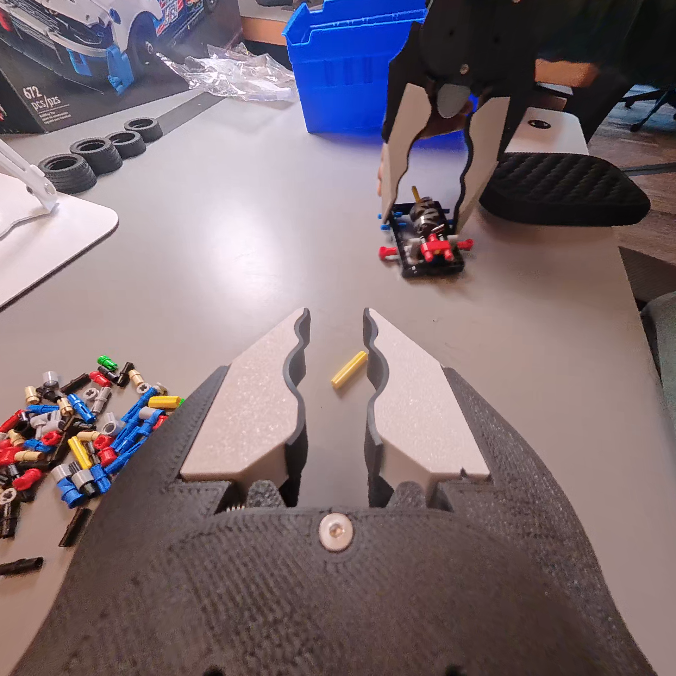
Query: Camera-to-spot at pixel x=86, y=508 range in centimetres?
Result: 14.5
Query: What distance is the spot at pixel x=398, y=173 from the camera at in centimetres?
Result: 24.2
Query: How much distance separates the camera from the spot at pixel x=38, y=364 in centimetres?
Result: 19.2
Query: what is distance of the spot at pixel x=441, y=251 to the camera
(in centimetres)
Result: 23.6
Query: Camera-to-spot at pixel x=544, y=360 range in centimetres?
Result: 20.8
Query: Which is closest to the camera between the spot at pixel x=493, y=335 and the spot at pixel x=226, y=262?
Result: spot at pixel x=493, y=335
